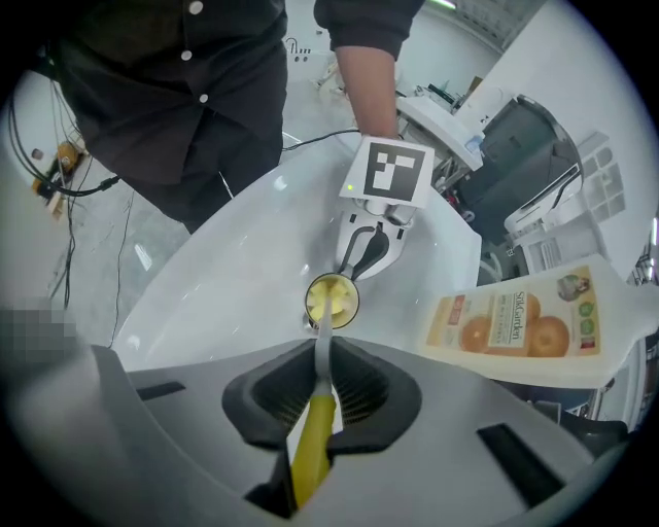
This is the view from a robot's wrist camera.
distance camera the spot at (376, 268)
Answer:
roughly 22.9 cm
Range to the spot at (224, 233)?
Answer:
roughly 17.6 cm
How far do you reckon the spot at (376, 268) is from the spot at (304, 132)?
Answer:
roughly 177.9 cm
what is distance of the spot at (304, 132) to the camera
Answer:
roughly 132.7 cm
Is the spot at (451, 297) nearer the camera than the spot at (457, 316) is?
Answer:
no
Estimate depth: the spot at (450, 332).
Answer:
roughly 14.4 cm
How far does the camera sit from the spot at (258, 207)?
Answer:
roughly 19.5 cm
